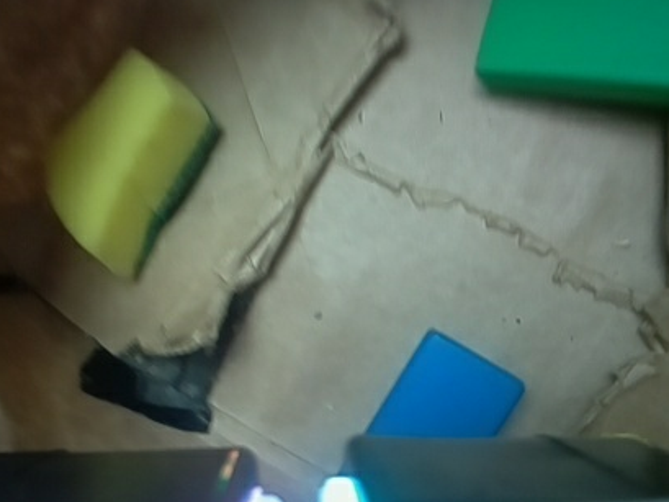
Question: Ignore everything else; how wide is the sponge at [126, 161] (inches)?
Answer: 1.7

